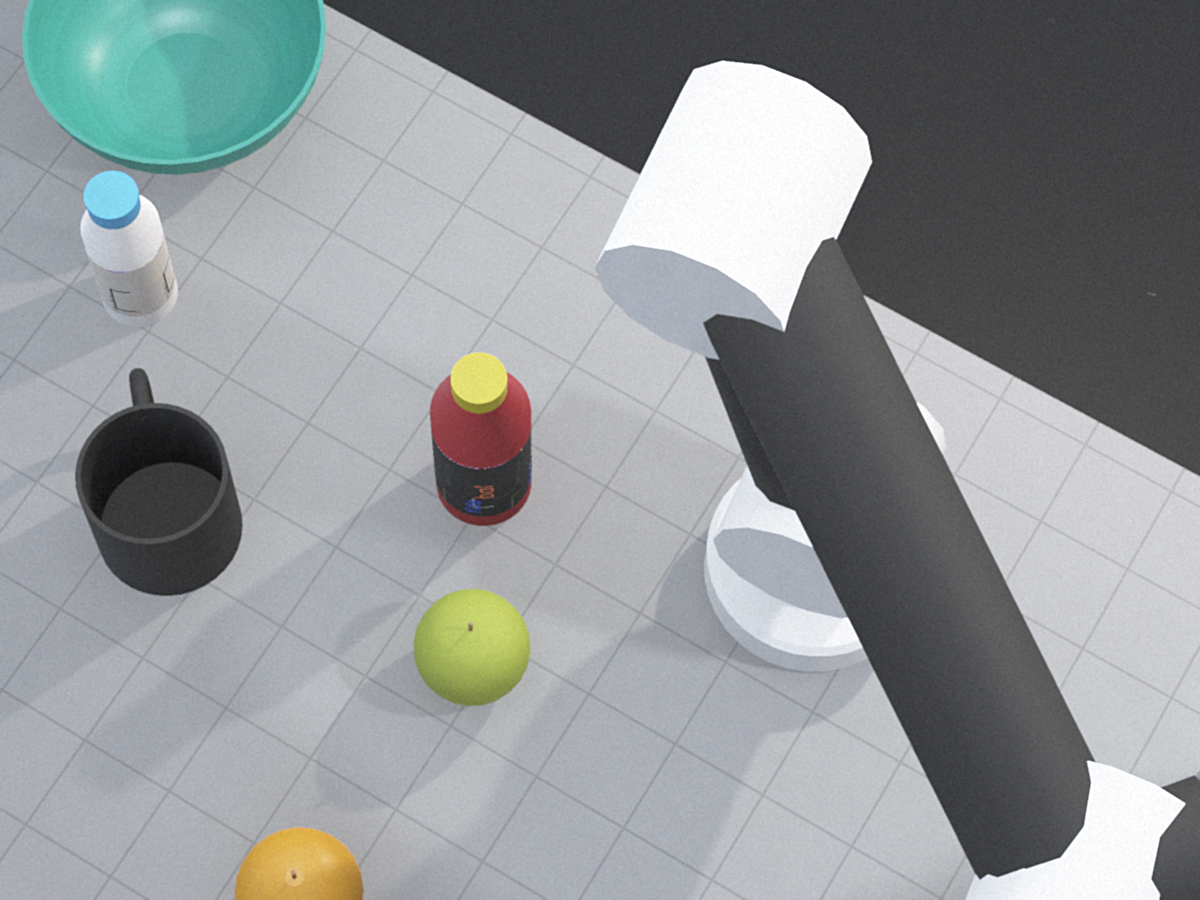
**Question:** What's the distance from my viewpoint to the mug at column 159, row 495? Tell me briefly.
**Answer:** About 1.64 m from the camera.

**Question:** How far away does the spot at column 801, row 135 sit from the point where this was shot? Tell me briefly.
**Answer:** I'd estimate 1.26 m.

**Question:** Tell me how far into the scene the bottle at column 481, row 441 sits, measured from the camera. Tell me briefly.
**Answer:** I'd estimate 1.54 m.

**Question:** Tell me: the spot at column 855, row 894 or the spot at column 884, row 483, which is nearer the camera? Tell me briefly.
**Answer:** Closer: the spot at column 884, row 483

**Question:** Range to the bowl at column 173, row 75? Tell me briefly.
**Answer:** Looks like 1.75 m.

